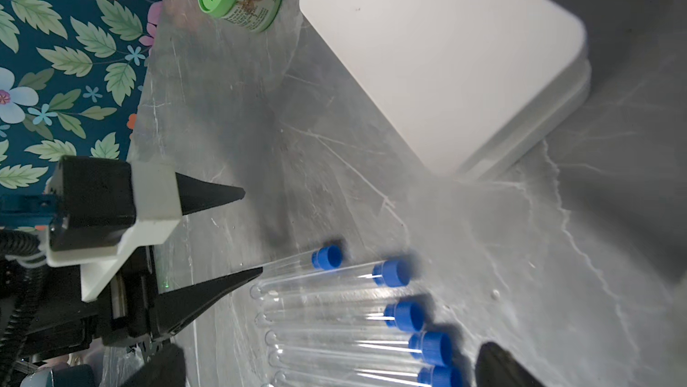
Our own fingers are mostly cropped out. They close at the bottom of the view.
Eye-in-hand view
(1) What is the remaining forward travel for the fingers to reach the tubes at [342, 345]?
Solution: 8.5 centimetres
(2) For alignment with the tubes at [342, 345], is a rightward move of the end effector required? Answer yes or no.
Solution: yes
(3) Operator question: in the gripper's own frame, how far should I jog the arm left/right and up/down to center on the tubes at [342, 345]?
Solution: right 1.4 centimetres, down 10.2 centimetres
